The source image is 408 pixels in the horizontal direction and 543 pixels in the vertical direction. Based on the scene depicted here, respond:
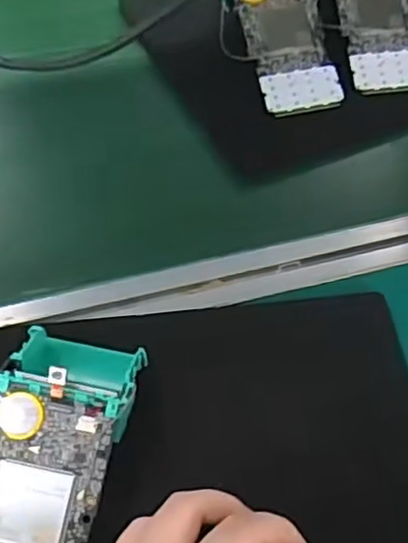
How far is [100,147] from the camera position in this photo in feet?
3.25

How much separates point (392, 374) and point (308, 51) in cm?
29.7

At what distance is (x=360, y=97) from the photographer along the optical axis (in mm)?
566

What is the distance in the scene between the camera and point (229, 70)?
0.58m

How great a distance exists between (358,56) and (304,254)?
20.0 cm

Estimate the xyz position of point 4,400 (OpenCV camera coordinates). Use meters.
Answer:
(-0.104, 0.067, 0.340)

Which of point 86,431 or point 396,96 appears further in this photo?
point 396,96

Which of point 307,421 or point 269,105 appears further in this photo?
point 269,105

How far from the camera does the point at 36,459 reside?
0.33 m

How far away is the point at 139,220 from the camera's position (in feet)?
3.34

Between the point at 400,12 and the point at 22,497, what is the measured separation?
0.50 metres

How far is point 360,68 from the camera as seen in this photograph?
577 mm

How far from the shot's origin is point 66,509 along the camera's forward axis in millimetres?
324

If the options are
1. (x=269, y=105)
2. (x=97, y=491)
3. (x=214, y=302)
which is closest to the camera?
(x=97, y=491)

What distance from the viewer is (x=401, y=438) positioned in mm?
383

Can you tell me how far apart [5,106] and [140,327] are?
0.66 metres

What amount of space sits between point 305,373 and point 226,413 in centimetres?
5.6

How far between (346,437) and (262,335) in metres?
0.08

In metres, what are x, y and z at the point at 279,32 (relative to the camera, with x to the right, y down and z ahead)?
(0.062, -0.194, 0.574)

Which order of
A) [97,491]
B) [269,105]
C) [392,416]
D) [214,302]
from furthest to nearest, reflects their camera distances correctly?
[269,105] → [214,302] → [392,416] → [97,491]

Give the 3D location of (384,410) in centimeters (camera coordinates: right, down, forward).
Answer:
(10.9, 8.4, 39.4)

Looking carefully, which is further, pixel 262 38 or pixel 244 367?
pixel 262 38

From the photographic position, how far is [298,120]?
1.831 ft
